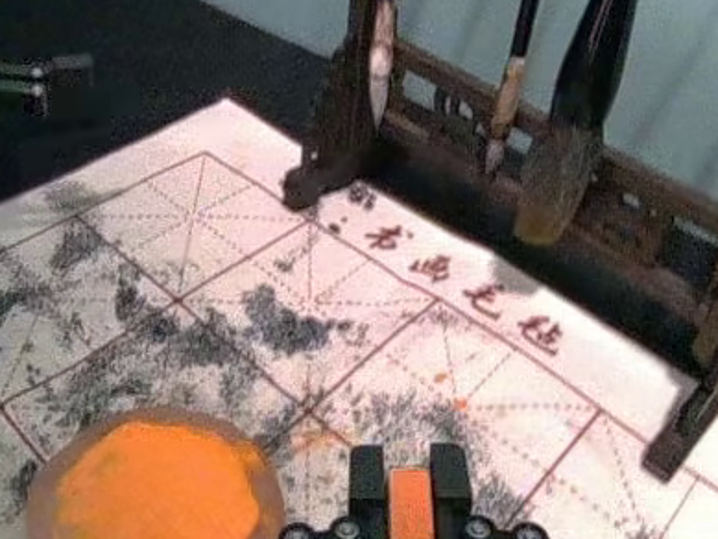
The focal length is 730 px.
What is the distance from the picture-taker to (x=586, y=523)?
1.006 feet

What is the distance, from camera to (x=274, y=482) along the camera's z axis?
297mm

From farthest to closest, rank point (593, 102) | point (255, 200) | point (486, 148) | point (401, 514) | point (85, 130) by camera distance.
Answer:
point (85, 130)
point (255, 200)
point (486, 148)
point (593, 102)
point (401, 514)

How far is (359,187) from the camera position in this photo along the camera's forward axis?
468mm

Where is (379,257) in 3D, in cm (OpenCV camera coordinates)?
(1.2, -0.7, 42.1)

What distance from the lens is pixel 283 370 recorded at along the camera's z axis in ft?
1.177

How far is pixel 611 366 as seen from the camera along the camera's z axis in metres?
0.368

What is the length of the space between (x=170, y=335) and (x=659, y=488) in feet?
0.793

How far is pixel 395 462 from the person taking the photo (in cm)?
32.4

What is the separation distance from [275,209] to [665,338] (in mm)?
235

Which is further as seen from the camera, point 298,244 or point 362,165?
point 362,165

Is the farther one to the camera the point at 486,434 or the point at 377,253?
the point at 377,253

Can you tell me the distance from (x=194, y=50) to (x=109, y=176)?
0.577 feet

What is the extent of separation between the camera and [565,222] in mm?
336

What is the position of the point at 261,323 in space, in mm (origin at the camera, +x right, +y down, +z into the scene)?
(-51, 28, 380)

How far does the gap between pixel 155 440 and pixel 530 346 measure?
0.617 feet

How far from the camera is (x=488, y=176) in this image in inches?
14.83
